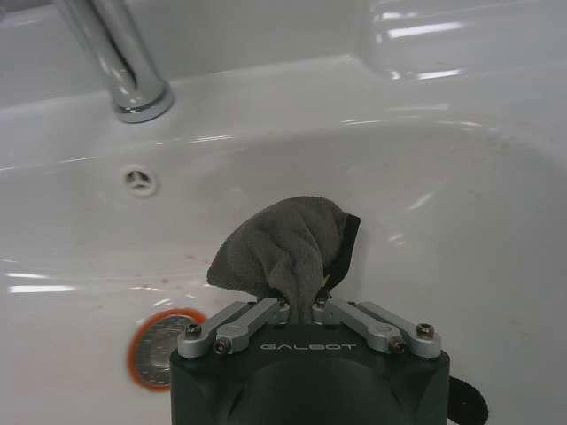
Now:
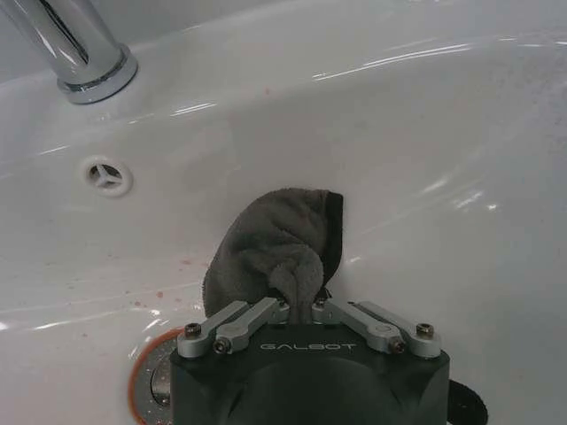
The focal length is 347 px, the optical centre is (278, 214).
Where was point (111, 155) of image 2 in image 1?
[145, 165]
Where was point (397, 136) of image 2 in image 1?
[364, 177]
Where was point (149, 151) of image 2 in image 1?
[175, 166]
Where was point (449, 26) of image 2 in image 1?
[410, 101]
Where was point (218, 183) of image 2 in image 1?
[224, 196]
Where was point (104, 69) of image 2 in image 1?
[149, 98]
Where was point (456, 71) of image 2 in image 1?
[410, 135]
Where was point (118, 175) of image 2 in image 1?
[148, 181]
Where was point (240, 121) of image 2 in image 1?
[247, 152]
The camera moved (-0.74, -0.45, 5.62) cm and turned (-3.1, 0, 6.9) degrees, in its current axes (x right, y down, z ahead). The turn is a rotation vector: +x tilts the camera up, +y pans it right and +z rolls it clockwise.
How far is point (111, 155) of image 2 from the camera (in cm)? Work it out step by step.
In image 1: (145, 165)
Lens distortion: small
Without the rotation = (145, 165) rotated by (3.1, 0, -6.9) degrees = (138, 162)
Parallax in x = 138 - 111 = 27 px
Pixels from centre = 138 - 278 = -140 px
Depth = (focal length · move right - pixels from centre · move ahead) / parallax = (347 · (-0.74) - (-140) · 5.62) / 27 = (-256.78 - (-786.8)) / 27 = 530.02 / 27 = 19.6 cm
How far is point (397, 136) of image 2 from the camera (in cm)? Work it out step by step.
In image 1: (364, 177)
Lens distortion: small
Without the rotation = (364, 177) rotated by (3.1, 0, -6.9) degrees = (358, 148)
Parallax in x = 358 - 397 = -39 px
Pixels from centre = 358 - 278 = 80 px
Depth = (focal length · move right - pixels from centre · move ahead) / parallax = (347 · (-0.74) - 80 · 5.62) / (-39) = (-256.78 - 449.6) / (-39) = -706.38 / (-39) = 18.1 cm
